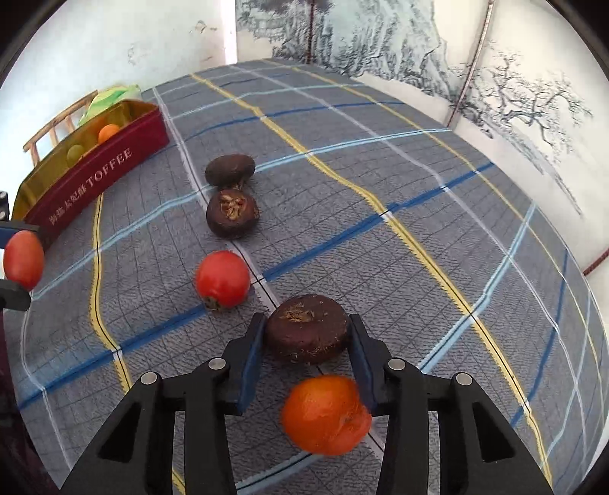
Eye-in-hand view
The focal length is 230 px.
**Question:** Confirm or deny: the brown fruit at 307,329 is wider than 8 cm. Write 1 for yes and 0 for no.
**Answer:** 0

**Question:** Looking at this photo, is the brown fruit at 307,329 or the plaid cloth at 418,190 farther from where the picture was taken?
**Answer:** the plaid cloth

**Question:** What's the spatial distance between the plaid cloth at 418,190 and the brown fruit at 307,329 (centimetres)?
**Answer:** 18.1 cm

